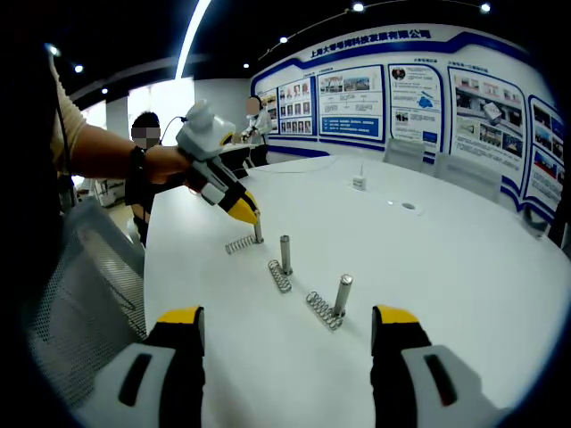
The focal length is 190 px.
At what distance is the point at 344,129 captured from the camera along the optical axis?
91.39 inches

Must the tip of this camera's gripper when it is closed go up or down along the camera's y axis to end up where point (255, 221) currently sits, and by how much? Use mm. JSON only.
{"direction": "up", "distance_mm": 60}

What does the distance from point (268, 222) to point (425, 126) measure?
2.064 m

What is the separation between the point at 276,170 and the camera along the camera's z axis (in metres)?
0.793

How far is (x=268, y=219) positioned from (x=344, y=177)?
0.401 metres

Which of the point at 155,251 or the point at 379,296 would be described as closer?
the point at 379,296

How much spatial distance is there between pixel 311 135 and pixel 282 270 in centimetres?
303.0

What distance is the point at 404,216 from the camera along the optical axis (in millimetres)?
388

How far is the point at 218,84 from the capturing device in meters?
3.322

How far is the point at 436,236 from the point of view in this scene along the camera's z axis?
11.88 inches

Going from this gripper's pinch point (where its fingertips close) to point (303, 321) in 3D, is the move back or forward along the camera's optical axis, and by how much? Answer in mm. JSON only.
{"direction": "forward", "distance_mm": 58}

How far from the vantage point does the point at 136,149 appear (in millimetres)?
192

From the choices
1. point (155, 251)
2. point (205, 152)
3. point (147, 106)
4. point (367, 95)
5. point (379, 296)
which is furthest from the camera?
point (147, 106)

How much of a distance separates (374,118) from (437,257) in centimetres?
224.8

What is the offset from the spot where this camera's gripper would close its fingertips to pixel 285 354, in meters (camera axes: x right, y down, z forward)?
(-0.006, 0.067, 0.022)

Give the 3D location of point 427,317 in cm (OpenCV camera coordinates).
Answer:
(16.8, 11.8, 15.7)

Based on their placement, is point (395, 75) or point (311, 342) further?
point (395, 75)

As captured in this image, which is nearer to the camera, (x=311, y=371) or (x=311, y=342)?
(x=311, y=371)

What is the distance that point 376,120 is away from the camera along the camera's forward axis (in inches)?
74.24

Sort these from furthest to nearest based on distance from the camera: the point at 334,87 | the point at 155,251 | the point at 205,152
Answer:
the point at 334,87 > the point at 155,251 > the point at 205,152

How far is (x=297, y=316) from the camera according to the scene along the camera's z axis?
0.188 meters

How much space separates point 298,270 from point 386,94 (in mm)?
2337

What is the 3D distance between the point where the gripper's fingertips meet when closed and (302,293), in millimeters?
98

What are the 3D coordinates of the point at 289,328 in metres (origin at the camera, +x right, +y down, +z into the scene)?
(0.001, 0.114, 0.175)

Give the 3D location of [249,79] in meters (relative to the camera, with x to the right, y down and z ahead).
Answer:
(-0.989, -3.568, 3.717)

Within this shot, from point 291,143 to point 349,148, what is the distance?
4.385ft

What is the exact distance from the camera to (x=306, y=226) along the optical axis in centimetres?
36.3
